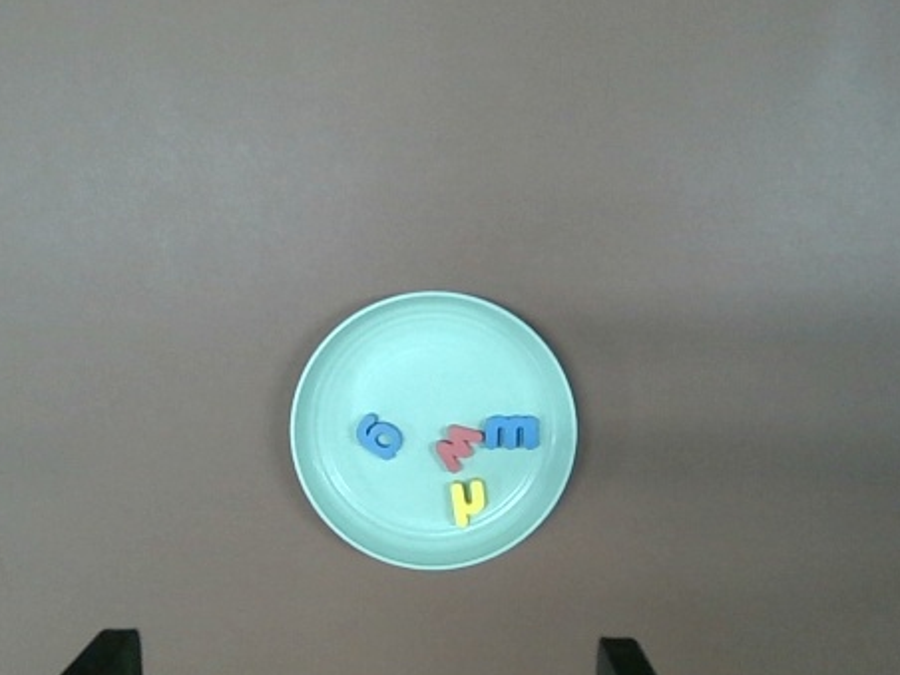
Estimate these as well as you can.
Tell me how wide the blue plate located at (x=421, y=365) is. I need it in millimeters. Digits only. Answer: 199
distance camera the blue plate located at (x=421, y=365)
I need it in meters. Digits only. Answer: 0.552
